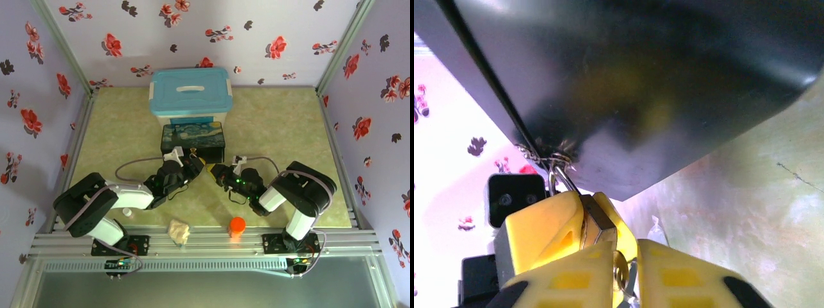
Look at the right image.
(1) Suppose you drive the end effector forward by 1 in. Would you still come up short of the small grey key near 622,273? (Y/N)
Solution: N
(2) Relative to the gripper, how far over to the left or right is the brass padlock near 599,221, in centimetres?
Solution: Approximately 1.0 cm left.
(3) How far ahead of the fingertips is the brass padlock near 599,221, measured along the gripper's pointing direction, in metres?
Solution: Around 0.011 m to go.
